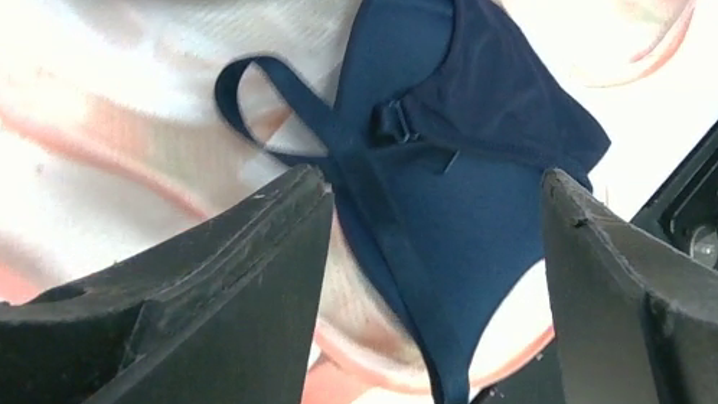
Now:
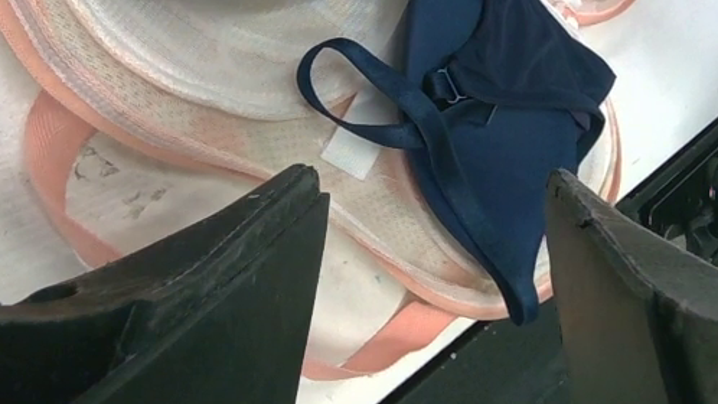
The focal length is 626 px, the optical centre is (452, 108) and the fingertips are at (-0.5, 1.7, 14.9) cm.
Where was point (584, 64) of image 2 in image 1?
[573, 121]
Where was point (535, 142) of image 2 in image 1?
[500, 200]
